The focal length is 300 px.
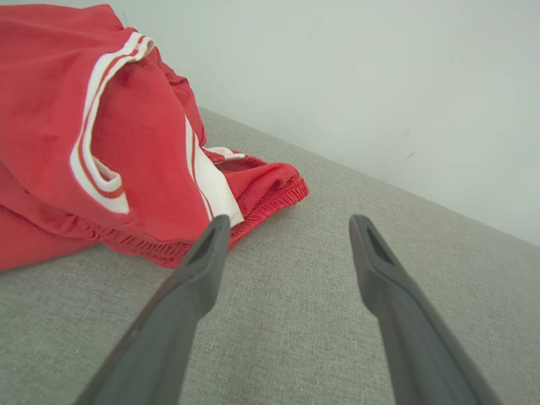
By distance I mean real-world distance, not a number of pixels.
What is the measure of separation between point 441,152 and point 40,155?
0.597 m

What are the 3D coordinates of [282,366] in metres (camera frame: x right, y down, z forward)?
(0.006, 0.093, 0.173)

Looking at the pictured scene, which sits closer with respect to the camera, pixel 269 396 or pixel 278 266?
pixel 269 396

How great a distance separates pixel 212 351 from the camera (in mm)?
168

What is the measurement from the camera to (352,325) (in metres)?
0.203

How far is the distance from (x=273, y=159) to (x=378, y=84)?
28.7cm

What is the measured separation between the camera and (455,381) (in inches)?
2.19

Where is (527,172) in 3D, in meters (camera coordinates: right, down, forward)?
(0.491, -0.057, 0.541)

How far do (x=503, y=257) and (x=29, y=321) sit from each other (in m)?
0.437

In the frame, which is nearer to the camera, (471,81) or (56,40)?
(56,40)

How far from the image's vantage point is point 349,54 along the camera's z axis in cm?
48.4

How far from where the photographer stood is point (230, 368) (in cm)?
16.5

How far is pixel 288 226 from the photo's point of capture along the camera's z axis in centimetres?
25.6

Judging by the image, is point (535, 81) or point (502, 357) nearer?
point (502, 357)

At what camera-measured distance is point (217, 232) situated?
0.096 metres

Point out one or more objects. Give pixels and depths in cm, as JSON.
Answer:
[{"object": "garment", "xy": [52, 134], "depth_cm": 14.6}]

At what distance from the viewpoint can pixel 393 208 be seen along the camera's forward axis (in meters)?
0.342

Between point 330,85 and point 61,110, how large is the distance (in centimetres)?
45.0
